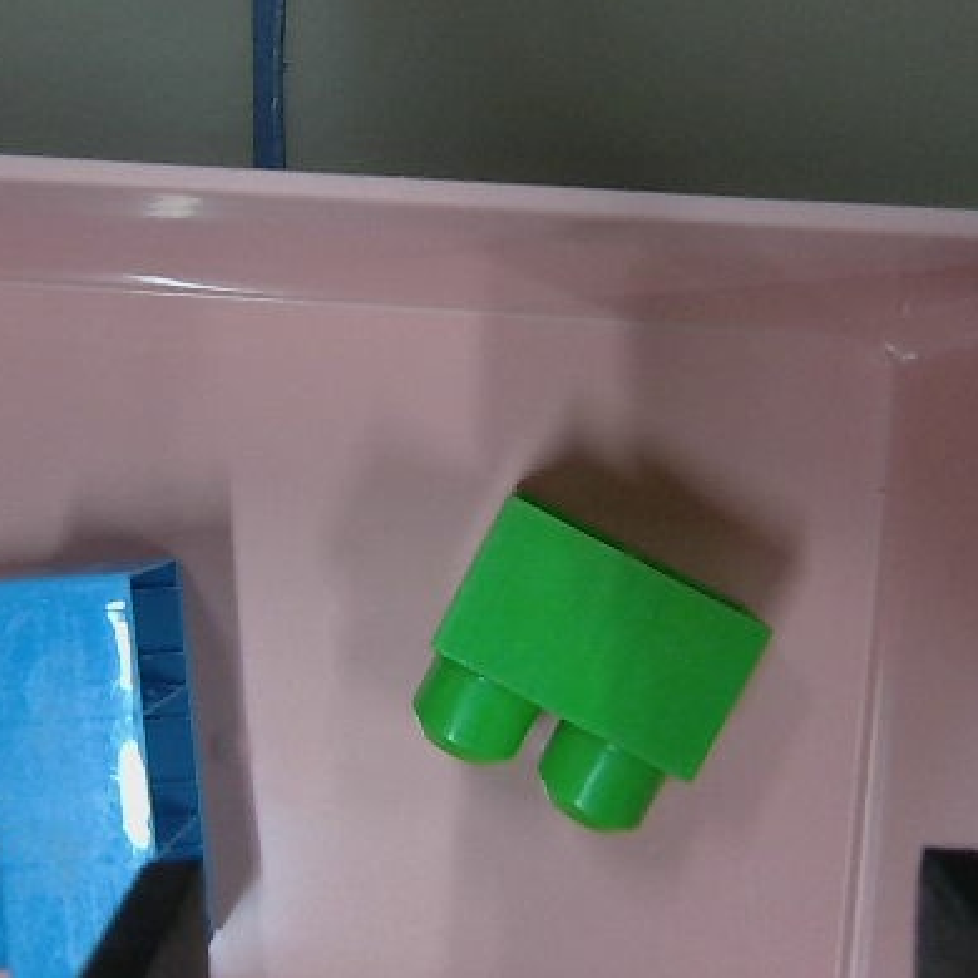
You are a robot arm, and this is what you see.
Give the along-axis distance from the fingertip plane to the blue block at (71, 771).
89 mm
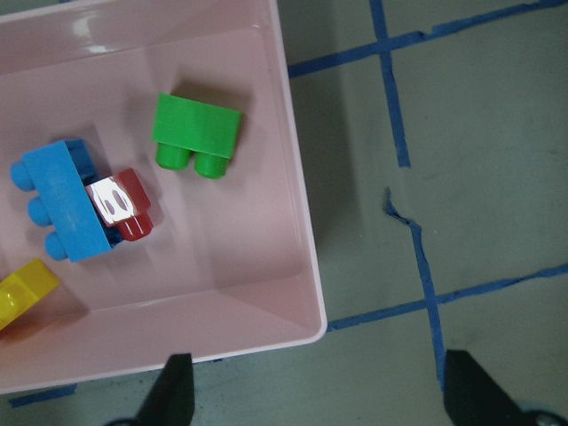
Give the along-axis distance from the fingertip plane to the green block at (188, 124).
193 mm
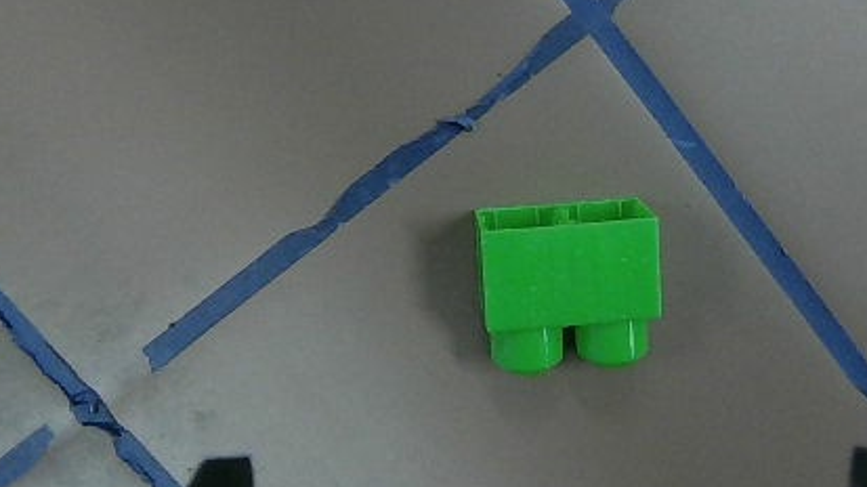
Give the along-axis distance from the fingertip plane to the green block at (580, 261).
178 mm
